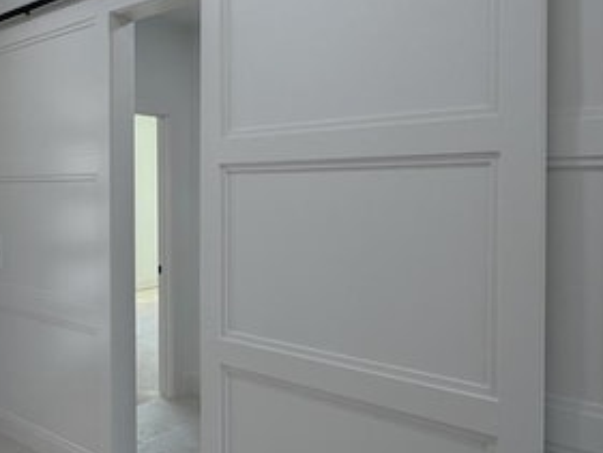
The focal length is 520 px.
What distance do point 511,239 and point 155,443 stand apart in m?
2.61

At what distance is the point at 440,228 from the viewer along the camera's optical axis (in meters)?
1.58

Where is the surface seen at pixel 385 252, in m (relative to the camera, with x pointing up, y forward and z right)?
(-0.07, 1.68, 0.26)

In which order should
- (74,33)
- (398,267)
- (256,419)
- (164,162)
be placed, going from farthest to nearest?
(164,162) → (74,33) → (256,419) → (398,267)

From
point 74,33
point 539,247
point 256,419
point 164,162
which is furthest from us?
point 164,162

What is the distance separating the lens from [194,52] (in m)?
3.99

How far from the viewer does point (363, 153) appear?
5.51 feet

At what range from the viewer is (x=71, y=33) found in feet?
8.59

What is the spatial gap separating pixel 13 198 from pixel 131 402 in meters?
1.40

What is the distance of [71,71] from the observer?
2.64 meters

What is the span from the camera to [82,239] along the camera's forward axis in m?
2.67

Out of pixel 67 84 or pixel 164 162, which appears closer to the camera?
pixel 67 84

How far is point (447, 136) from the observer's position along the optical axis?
5.02 ft

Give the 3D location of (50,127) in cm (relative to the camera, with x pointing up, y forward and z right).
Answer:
(55, 278, -139)

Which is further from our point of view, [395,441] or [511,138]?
[395,441]

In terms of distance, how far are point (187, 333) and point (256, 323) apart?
2.16m

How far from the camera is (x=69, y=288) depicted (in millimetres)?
2748

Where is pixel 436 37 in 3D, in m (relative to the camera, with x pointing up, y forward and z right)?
(0.57, 1.55, 0.39)

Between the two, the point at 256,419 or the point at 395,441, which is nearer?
the point at 395,441

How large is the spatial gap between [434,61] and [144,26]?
109 inches

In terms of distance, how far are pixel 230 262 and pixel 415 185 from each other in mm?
804

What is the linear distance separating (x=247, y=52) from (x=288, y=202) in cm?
59

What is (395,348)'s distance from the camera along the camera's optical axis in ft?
5.54
